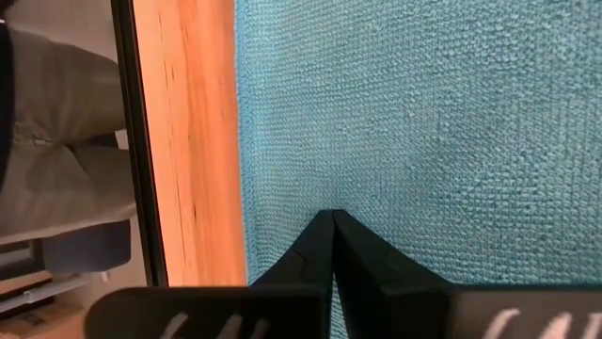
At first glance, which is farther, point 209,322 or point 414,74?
point 414,74

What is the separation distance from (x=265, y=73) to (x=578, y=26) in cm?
9.0

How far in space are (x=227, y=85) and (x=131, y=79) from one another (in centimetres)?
6.8

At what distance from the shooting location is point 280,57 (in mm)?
111

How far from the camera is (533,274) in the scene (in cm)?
7.8

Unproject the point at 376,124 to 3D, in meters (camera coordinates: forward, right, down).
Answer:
(0.096, 0.022, -0.014)

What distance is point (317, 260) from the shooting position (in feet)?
0.22

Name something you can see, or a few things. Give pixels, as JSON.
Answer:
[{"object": "black frame rail", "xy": [138, 141]}]

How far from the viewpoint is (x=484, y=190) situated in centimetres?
8.2

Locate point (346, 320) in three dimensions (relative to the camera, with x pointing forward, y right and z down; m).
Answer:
(0.085, 0.011, 0.042)

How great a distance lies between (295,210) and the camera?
11.4cm

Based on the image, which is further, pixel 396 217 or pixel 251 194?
pixel 251 194

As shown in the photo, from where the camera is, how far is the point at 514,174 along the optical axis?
0.08 meters

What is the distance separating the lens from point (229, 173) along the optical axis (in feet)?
0.42

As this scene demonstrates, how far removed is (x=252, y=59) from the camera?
0.12 m

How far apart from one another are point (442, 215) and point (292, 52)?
7.4 cm

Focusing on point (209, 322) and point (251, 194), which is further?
point (251, 194)
